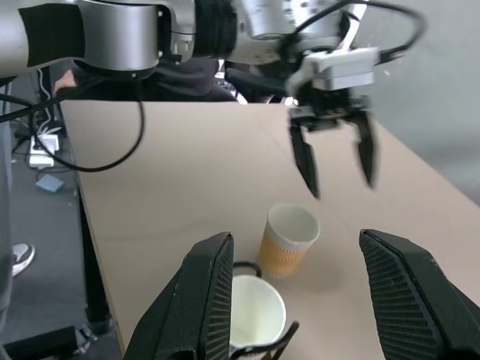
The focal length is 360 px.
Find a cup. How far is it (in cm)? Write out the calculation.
Pixel: (292, 229)
Opposite edges: (280, 276), (298, 206)
Apparent span = sqrt((298 - 280)**2 + (276 - 206)**2) = 72 px
Real span ~ 9.4 cm
Depth = focal length * real span / apparent span = 360 * 9.4 / 72 = 47.0 cm
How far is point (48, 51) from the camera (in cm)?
26.9
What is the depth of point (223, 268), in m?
0.09
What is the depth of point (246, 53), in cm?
33.9
